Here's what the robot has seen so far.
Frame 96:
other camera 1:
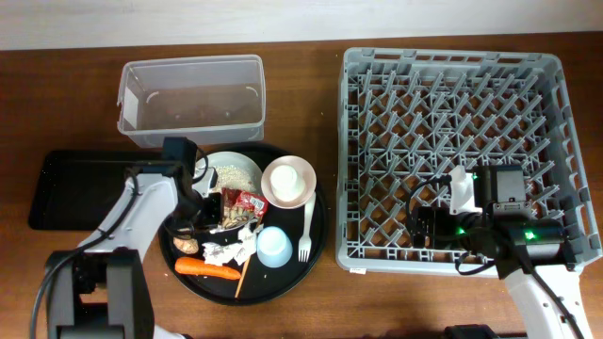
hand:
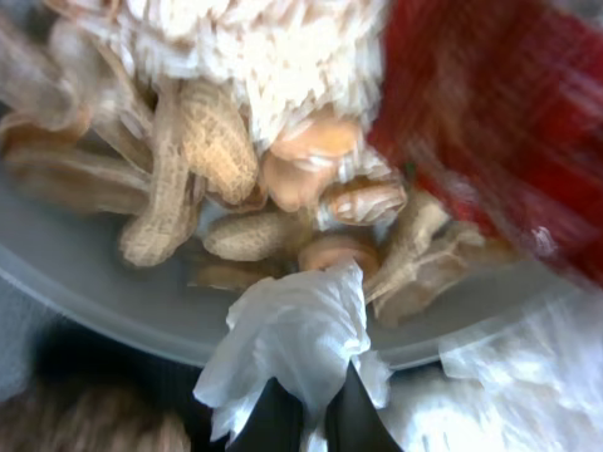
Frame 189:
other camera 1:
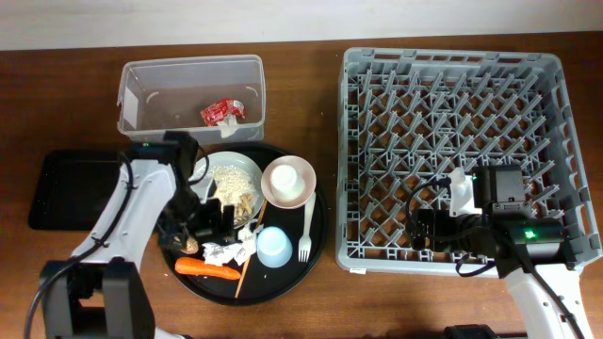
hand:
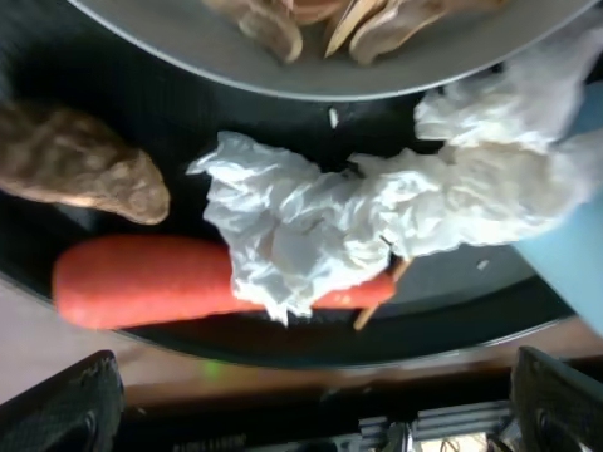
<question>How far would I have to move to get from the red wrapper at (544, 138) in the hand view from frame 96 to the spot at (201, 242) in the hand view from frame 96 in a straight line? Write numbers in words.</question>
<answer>Seventy-nine millimetres.</answer>
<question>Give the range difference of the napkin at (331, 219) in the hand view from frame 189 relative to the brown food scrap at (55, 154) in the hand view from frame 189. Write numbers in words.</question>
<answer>Thirty-one millimetres.</answer>
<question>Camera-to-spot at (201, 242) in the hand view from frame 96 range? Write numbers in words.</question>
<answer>One hundred five millimetres.</answer>
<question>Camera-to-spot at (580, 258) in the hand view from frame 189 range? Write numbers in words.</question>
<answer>One hundred thirty-three millimetres.</answer>
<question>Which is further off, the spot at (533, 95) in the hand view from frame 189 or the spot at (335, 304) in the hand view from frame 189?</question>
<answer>The spot at (335, 304) in the hand view from frame 189.</answer>
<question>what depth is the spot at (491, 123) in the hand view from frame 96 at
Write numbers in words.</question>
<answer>Sixty-four millimetres.</answer>
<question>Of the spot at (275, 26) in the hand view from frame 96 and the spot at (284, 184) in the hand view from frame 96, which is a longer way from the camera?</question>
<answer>The spot at (284, 184) in the hand view from frame 96.</answer>
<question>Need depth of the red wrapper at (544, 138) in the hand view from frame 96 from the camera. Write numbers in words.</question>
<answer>Fifty-nine millimetres.</answer>
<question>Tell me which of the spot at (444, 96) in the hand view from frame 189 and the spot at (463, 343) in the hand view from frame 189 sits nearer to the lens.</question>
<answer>The spot at (444, 96) in the hand view from frame 189.</answer>
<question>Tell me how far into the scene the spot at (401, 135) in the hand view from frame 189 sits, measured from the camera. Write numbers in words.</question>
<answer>One hundred forty-eight millimetres.</answer>
